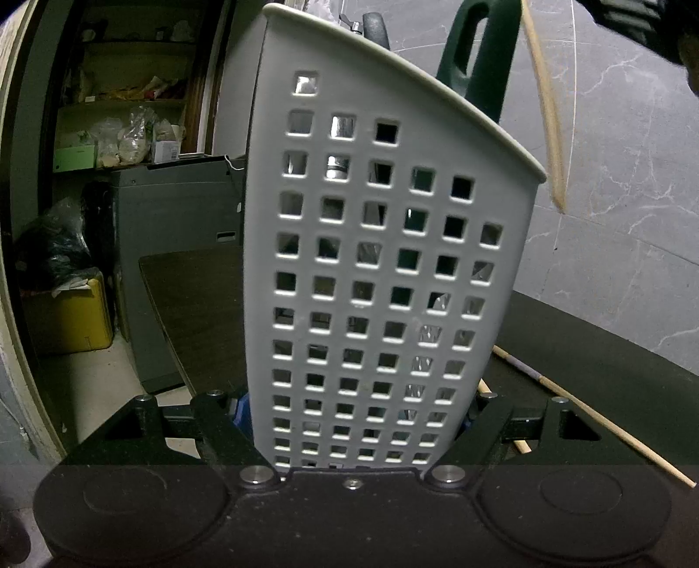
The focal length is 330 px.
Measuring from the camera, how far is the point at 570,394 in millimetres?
216

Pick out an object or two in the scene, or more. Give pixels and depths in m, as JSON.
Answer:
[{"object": "perforated grey basket", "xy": [385, 271], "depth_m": 0.076}]

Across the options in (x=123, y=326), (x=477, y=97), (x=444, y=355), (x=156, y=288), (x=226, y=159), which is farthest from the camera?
(x=123, y=326)

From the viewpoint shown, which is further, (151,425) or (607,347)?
(607,347)

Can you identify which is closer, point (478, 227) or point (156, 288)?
point (478, 227)

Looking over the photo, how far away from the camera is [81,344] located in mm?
1129

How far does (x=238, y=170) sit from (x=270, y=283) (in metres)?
1.094

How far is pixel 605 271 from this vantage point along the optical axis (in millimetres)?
359

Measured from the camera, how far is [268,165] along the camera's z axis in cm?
6.6

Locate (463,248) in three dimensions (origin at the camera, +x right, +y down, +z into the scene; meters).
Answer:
(0.027, -0.012, 0.074)

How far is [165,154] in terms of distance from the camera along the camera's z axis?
1424mm

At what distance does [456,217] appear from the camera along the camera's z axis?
0.071 metres

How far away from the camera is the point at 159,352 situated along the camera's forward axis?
1045mm

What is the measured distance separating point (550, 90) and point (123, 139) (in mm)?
1889

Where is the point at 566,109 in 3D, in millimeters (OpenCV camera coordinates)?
(322, -285, 343)

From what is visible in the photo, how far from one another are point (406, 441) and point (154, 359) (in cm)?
122.0

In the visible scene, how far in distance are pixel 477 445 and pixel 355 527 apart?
0.037 m

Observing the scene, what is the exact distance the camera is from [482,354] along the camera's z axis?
0.277 ft
